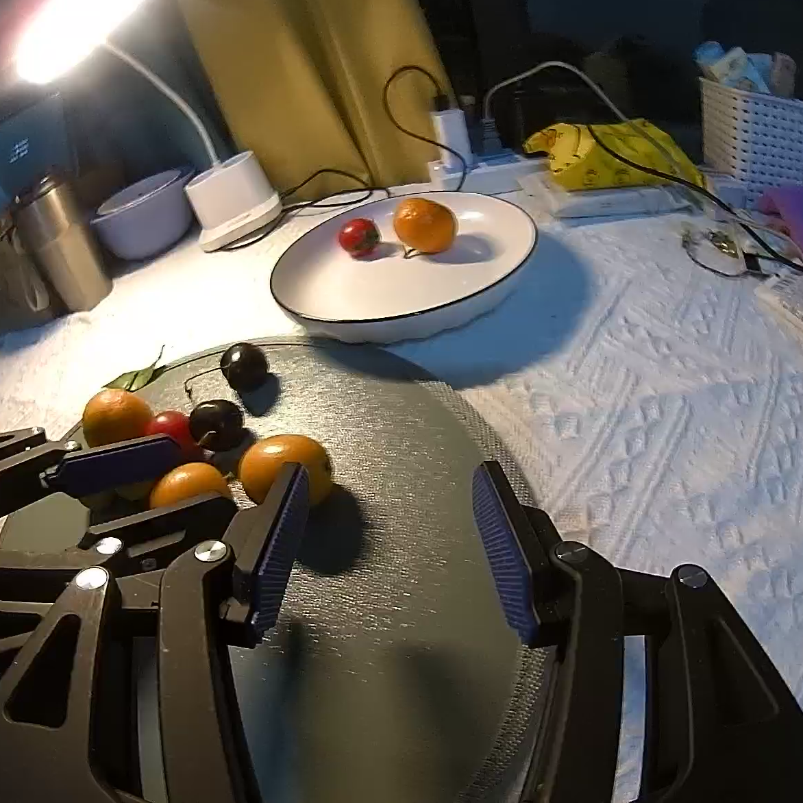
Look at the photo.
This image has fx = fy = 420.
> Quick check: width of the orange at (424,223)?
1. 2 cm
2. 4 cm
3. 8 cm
2.
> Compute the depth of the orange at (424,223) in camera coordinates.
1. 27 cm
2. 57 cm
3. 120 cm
1.
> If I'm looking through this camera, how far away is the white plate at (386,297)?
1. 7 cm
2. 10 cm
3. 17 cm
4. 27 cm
4.
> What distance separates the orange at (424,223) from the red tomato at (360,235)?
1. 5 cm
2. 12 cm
1.
